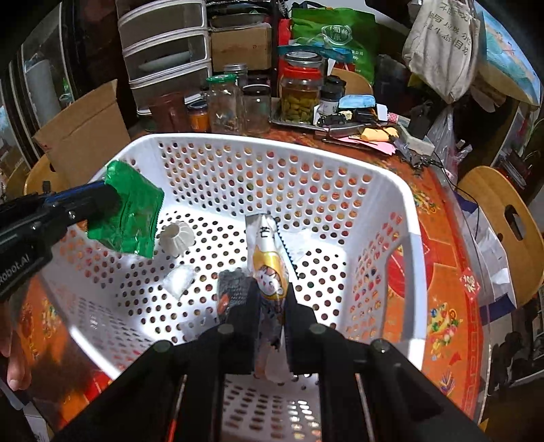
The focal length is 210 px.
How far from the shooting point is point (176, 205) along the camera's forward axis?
28.2 cm

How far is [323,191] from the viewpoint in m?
0.200

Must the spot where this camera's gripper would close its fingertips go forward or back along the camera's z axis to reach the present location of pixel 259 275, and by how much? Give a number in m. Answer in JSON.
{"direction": "back", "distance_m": 0.022}

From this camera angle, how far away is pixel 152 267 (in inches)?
8.94

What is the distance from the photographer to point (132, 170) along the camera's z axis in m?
0.128

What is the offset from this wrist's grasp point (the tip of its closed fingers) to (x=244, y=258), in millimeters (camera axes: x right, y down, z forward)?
(-30, -8, 108)

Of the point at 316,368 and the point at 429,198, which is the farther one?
the point at 429,198

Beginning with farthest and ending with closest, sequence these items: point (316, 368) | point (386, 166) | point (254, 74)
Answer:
point (254, 74)
point (386, 166)
point (316, 368)

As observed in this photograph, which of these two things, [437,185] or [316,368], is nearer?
[316,368]

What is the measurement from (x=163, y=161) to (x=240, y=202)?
0.115 metres

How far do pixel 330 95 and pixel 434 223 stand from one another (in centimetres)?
37.0

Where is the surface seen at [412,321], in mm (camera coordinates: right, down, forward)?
(76, 47, 85)

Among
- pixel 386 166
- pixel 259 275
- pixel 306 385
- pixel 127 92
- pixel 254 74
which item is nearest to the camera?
pixel 259 275

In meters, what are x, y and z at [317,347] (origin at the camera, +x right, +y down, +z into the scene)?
(0.018, 0.044, 0.071)

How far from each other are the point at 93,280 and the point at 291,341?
232 millimetres

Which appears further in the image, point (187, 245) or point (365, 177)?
point (187, 245)

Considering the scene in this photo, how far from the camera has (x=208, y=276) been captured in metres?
0.221

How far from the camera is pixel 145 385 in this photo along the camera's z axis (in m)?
0.045

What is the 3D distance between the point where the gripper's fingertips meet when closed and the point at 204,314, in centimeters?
10.7

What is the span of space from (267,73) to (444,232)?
0.843 metres

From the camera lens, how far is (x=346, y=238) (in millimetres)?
230

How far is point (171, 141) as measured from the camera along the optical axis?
0.205m

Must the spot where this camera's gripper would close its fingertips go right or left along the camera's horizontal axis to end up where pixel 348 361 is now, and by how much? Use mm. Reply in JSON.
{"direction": "right", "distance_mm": 26}

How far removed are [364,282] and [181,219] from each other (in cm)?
24.0

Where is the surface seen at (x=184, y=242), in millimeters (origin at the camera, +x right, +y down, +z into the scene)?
(-99, 11, 228)

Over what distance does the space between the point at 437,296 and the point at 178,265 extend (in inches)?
13.47

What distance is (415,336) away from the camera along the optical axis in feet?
0.259
